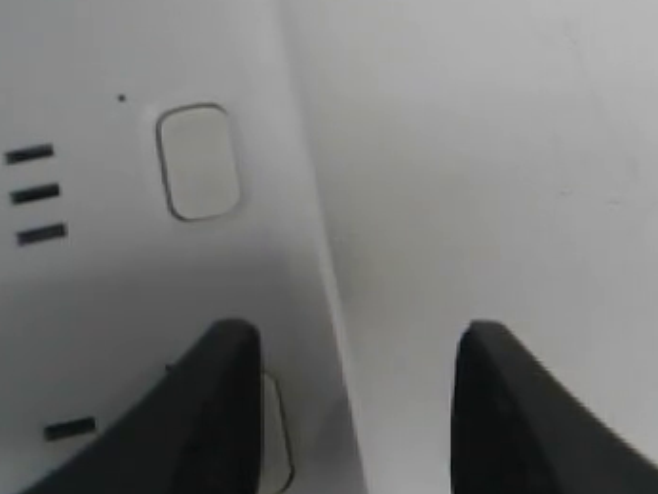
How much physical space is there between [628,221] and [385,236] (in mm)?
43

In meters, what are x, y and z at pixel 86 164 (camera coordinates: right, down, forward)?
(-0.037, -0.013, 0.144)

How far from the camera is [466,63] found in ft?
0.551

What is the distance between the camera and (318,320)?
14.5 cm

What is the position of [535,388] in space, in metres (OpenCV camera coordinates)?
(0.021, 0.015, 0.098)

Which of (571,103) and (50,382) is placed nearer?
(50,382)

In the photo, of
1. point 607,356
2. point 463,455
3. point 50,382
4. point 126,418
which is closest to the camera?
point 126,418

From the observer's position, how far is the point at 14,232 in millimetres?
144

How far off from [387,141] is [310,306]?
0.038 m

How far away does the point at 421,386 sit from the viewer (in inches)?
6.45

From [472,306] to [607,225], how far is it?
0.028 meters

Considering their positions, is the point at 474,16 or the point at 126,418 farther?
the point at 474,16

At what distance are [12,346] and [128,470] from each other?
0.069m

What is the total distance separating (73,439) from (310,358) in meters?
0.037

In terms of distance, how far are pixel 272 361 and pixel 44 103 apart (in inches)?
2.09

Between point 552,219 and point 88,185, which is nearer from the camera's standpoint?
point 88,185

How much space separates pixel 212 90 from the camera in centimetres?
14.6

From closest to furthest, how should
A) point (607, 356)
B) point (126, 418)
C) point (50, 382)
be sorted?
1. point (126, 418)
2. point (50, 382)
3. point (607, 356)

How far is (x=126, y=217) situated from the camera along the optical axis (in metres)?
0.144

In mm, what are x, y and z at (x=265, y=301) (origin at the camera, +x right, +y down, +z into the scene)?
(-10, 8, 144)

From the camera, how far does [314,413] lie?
5.65 inches

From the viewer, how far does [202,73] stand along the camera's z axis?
146mm

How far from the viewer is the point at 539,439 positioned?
88 millimetres
